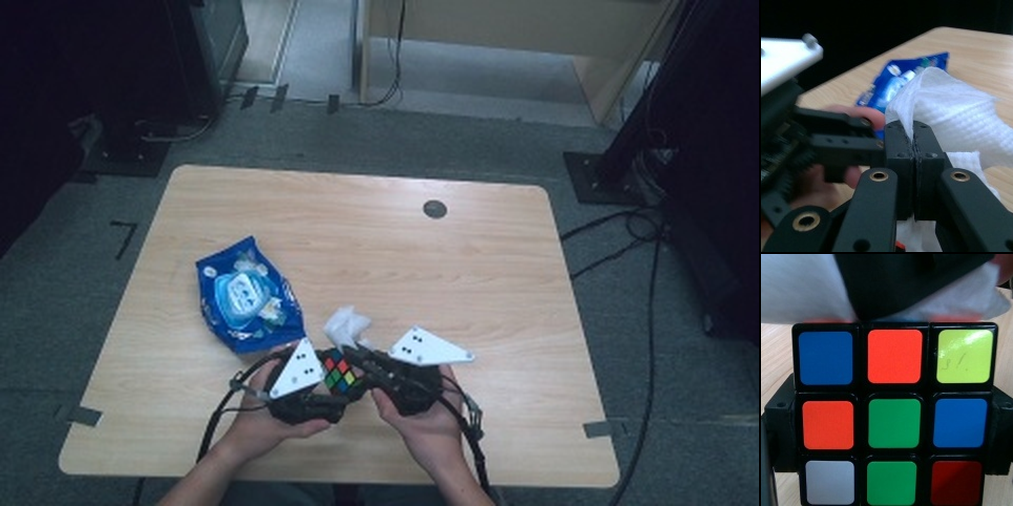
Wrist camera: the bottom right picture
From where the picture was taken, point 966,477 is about 7.4 centimetres away.
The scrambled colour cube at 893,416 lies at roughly 7.0 centimetres from the camera.
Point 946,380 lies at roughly 6.9 centimetres from the camera.
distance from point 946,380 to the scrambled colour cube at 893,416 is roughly 1.9 centimetres
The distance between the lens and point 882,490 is 7.3 centimetres.
